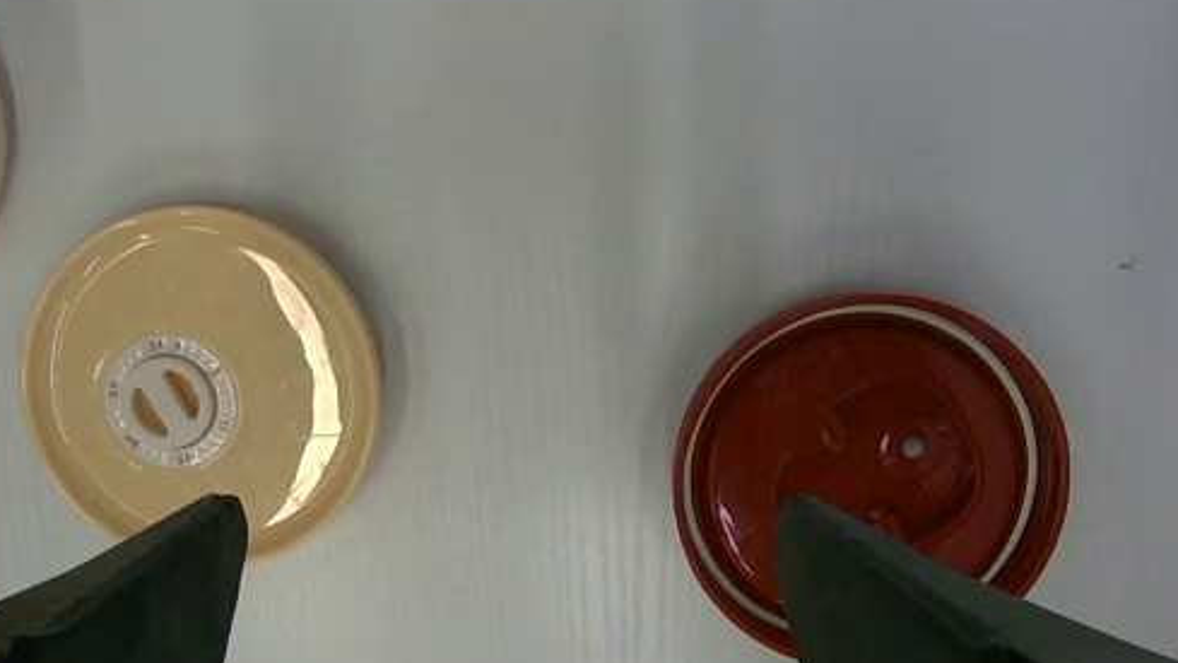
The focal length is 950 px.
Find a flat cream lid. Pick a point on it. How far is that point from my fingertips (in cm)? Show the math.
Where the fingertips would meet: at (506, 521), depth ≈ 14.9 cm
Flat cream lid: at (201, 377), depth ≈ 29.5 cm
Forward = object depth - fingertip depth = 29.5 - 14.9 = 14.6 cm
Right of the fingertips ≈ -9.7 cm
Down from the fingertips ≈ -2.6 cm
Distance = sqrt(forward^2 + right^2 + down^2) = sqrt(14.6^2 + (-9.7)^2 + (-2.6)^2) = 17.7 cm
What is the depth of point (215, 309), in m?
0.291
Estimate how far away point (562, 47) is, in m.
0.279
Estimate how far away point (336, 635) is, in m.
0.320
